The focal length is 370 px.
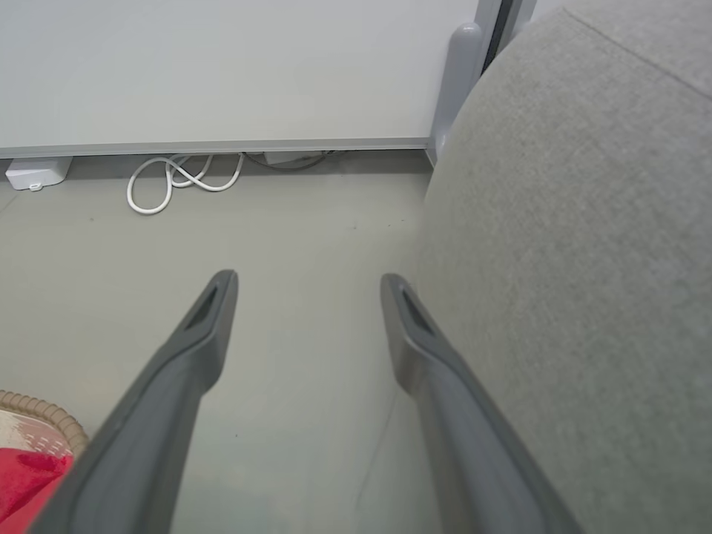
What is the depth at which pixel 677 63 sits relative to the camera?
130mm

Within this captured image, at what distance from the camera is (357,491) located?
326mm

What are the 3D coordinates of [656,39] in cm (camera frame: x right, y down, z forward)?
(11.3, -8.6, 14.3)

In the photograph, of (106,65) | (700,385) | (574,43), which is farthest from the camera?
(106,65)

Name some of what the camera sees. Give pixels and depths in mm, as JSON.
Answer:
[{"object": "seat", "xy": [619, 259], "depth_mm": 117}]

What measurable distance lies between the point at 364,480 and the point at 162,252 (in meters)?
0.396

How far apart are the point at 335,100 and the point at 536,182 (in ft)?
1.440

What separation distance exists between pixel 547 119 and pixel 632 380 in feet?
0.365

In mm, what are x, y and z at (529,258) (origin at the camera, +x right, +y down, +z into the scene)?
(69, -3, 156)

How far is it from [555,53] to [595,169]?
0.266 ft

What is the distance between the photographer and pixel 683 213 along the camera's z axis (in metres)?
0.105

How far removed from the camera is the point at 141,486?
0.170ft

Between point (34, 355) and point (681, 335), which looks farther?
point (34, 355)

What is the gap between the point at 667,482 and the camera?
92 millimetres

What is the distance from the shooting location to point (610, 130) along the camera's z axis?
13.5 centimetres

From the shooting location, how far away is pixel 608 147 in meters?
0.133

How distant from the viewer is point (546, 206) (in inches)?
5.94

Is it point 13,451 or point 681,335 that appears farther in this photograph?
point 13,451
